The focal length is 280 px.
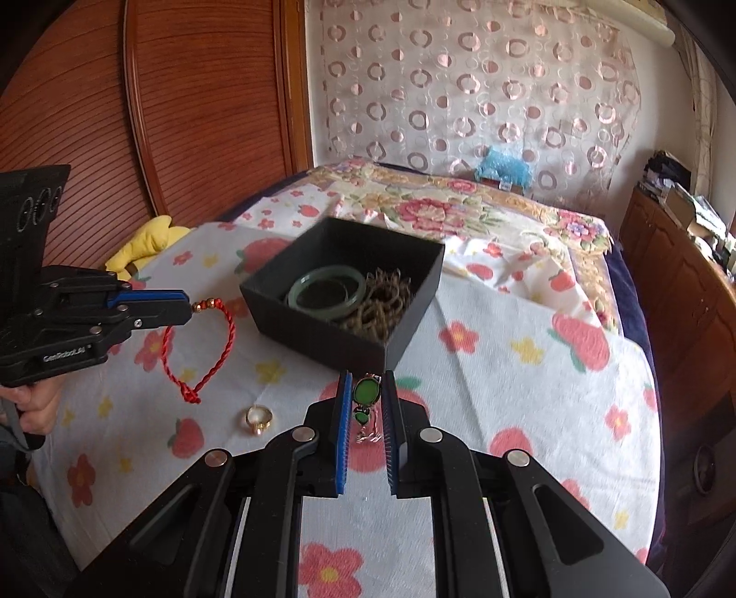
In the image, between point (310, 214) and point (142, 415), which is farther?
point (310, 214)

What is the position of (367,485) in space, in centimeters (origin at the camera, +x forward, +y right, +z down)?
(15.4, 0.0, 11.1)

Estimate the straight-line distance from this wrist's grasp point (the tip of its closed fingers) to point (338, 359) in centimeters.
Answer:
7.5

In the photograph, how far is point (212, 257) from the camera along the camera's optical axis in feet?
1.13

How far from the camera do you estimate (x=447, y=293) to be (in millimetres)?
277

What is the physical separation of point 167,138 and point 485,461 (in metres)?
1.05

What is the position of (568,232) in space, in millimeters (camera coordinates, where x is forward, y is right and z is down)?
(920, 832, -320)

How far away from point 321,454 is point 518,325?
0.767 ft

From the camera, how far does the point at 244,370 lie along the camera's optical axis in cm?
21.8

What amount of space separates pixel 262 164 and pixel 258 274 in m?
1.11

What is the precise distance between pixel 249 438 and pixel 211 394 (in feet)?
0.18

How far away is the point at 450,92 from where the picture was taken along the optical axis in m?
1.39

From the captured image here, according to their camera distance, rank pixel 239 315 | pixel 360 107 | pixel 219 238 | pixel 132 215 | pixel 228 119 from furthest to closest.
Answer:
pixel 360 107
pixel 228 119
pixel 132 215
pixel 219 238
pixel 239 315

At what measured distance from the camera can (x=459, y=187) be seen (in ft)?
3.80

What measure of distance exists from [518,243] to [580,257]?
0.881ft

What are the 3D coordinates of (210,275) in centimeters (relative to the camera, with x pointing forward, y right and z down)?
(31.4, -19.4, -4.4)

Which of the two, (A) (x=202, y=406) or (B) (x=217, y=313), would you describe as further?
(B) (x=217, y=313)

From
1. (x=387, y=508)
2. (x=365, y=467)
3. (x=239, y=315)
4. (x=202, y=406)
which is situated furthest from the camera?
(x=239, y=315)

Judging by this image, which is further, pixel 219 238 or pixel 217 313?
pixel 219 238

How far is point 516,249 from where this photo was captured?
2.614ft

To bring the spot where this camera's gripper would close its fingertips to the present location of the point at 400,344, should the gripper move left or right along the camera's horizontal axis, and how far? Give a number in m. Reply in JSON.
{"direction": "right", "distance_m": 0.022}

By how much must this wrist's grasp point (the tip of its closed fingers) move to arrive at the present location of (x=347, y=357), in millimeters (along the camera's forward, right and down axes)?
(62, -14, -4)

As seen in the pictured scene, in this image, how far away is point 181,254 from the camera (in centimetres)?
35.8

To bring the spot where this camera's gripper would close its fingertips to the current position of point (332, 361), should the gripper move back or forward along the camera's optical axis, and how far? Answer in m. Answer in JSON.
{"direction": "forward", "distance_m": 0.080}

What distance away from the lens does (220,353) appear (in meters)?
0.23

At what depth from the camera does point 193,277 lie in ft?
1.03

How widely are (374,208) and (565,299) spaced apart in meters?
0.74
